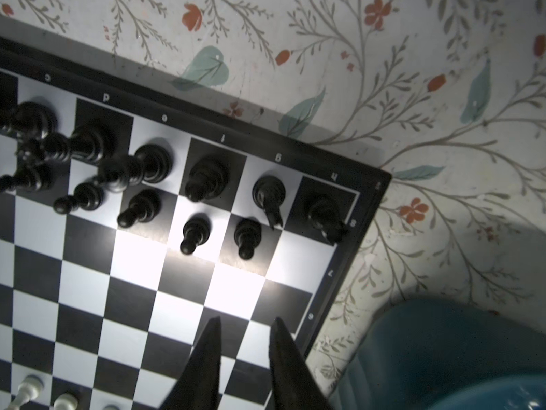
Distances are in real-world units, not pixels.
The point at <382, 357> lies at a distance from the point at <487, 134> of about 13.5 cm.
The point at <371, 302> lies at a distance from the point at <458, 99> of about 12.7 cm.
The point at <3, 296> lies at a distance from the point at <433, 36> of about 30.3 cm.
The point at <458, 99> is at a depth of 13.8 cm.
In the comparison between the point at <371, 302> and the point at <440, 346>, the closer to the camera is the point at <440, 346>.
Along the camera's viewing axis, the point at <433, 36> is 12.9 cm out.
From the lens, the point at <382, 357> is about 14.8 cm away.
